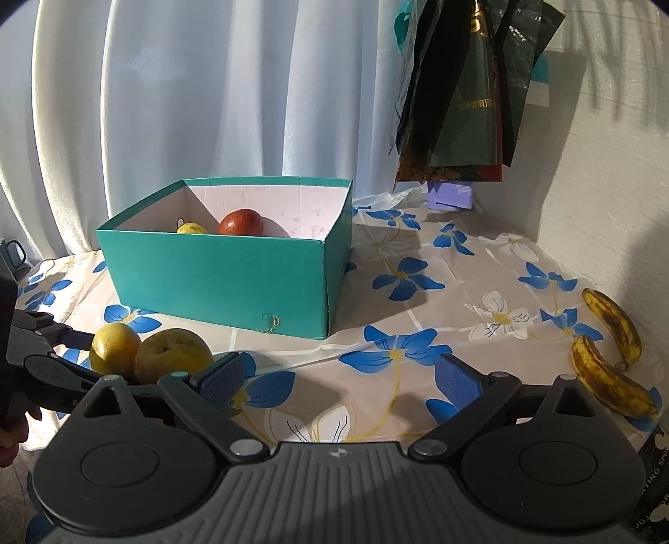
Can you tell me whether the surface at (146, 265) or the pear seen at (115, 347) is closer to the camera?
The pear seen at (115, 347) is closer.
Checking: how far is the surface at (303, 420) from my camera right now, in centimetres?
22.8 cm, roughly.
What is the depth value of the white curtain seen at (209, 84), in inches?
Close to 16.6 in.
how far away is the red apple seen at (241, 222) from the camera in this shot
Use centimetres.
41.9 cm or so.
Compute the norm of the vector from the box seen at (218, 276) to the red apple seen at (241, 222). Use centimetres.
I'd say 15.9 cm.
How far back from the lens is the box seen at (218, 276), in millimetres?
Close to 282 mm.
